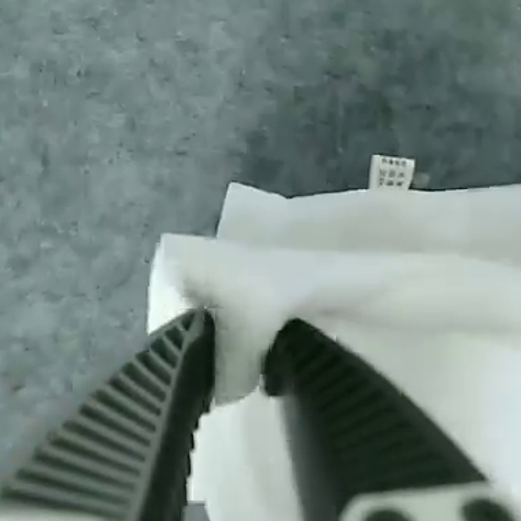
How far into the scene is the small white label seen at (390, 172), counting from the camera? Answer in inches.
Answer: About 8.5 in
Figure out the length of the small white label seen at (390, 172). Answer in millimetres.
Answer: About 16 mm
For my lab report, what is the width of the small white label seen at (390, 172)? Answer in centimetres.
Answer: About 1.1 cm
